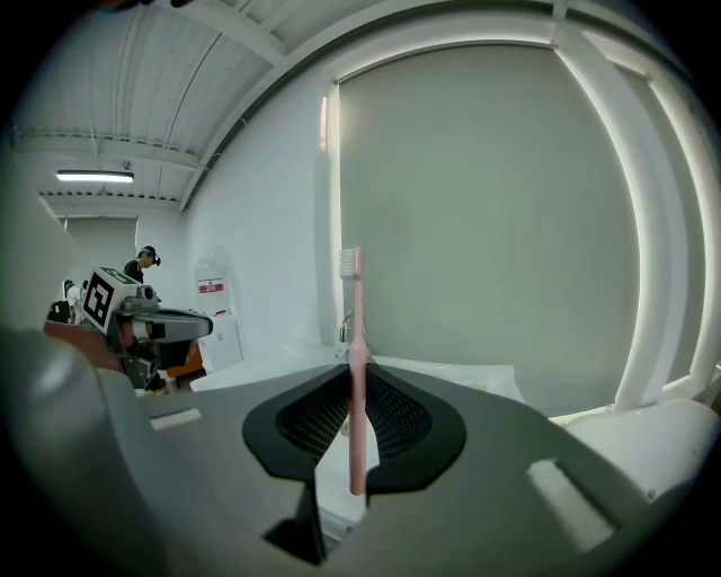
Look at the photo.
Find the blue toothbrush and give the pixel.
no blue toothbrush in this image
